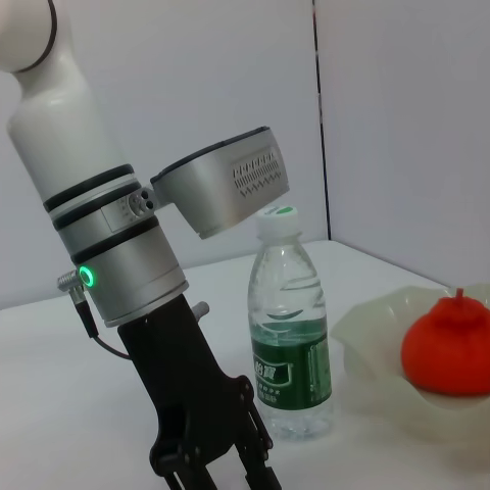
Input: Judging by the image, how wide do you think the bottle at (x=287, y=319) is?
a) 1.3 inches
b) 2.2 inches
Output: b
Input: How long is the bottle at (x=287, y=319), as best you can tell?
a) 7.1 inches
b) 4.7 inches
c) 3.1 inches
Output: a
